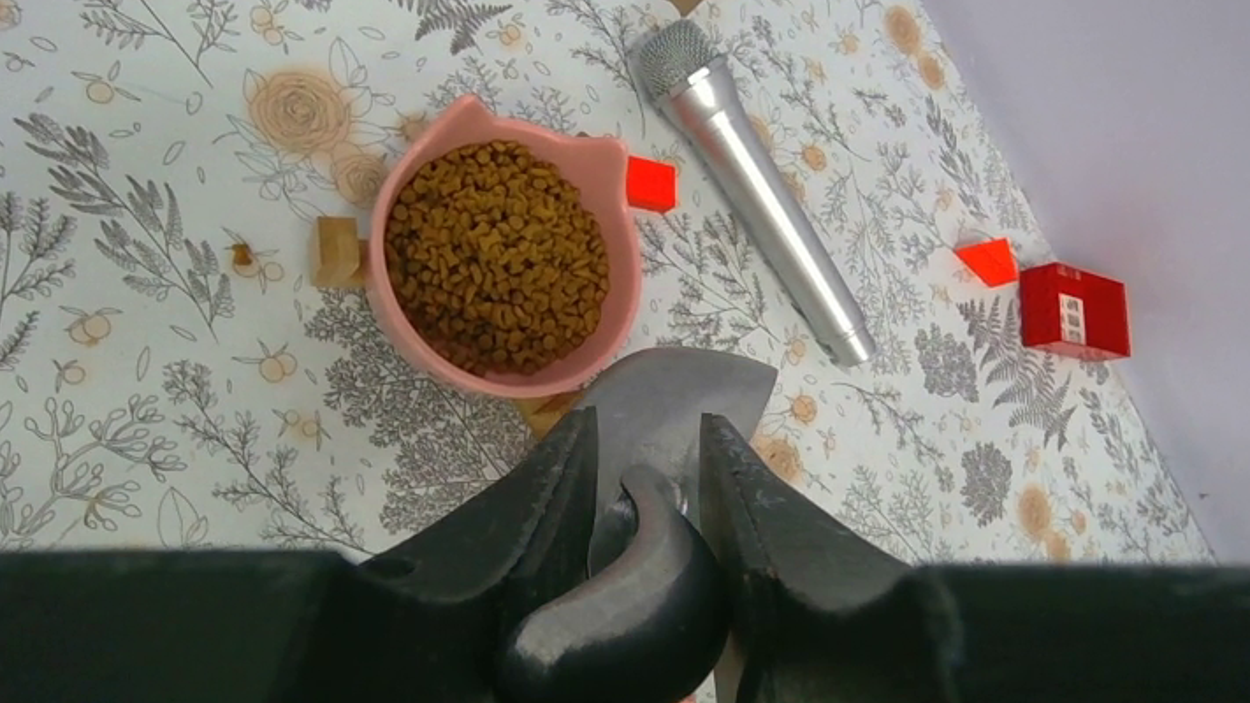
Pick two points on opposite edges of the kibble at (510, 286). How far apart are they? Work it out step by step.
Actual size ≈ 10.6 cm
Edges: (439, 158), (552, 360)
Apparent size = sqrt((552 - 439)^2 + (360 - 158)^2) = 231 px
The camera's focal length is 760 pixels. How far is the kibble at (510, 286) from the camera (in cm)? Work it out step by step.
Distance = focal length * actual size / apparent size = 760 * 10.6 / 231 = 34.9 cm
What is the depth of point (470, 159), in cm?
34.4
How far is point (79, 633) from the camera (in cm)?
3.2
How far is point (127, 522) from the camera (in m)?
0.29
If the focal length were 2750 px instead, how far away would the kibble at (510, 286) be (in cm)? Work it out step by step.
Distance = focal length * actual size / apparent size = 2750 * 10.6 / 231 = 126.2 cm
